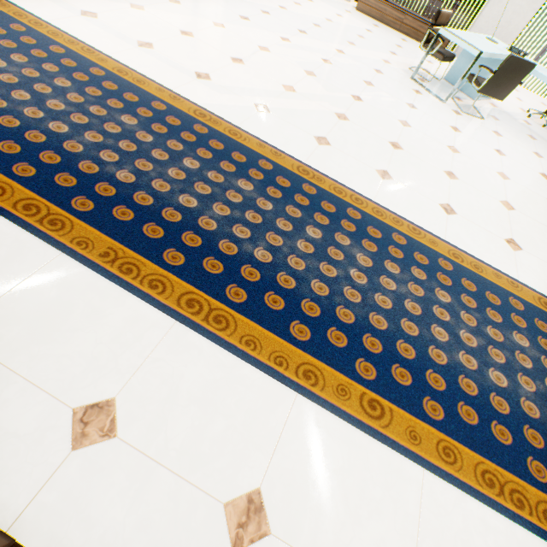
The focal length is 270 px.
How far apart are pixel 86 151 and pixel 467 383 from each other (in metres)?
3.03

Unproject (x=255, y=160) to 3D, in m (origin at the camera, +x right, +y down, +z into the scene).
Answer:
(-0.16, -1.00, 2.42)

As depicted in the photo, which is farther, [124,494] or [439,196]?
[439,196]

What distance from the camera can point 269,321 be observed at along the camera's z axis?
162cm

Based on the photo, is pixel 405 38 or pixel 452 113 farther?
pixel 405 38

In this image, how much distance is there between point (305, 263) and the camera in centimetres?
193

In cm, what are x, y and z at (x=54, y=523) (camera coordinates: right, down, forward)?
(-78, 89, 98)

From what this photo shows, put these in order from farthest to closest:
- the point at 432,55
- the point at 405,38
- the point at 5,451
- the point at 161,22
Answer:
the point at 405,38
the point at 432,55
the point at 161,22
the point at 5,451

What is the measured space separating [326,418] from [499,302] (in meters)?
1.87

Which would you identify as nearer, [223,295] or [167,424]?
[167,424]

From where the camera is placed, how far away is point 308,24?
16.8 feet

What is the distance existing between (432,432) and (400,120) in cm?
390

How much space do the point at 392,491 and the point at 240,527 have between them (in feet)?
2.42

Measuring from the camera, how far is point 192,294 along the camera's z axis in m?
1.58

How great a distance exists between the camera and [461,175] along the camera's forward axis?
338 centimetres

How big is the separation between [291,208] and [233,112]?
4.48ft

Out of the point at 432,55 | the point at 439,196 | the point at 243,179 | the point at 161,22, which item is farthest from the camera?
the point at 432,55

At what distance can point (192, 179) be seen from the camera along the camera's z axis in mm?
2084

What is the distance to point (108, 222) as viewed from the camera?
169cm

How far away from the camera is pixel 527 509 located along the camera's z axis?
1.43 m

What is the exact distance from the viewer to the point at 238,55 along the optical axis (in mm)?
3535

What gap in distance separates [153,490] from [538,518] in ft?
6.30

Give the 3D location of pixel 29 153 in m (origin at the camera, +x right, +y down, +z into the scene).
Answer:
(-1.62, -0.80, 1.81)
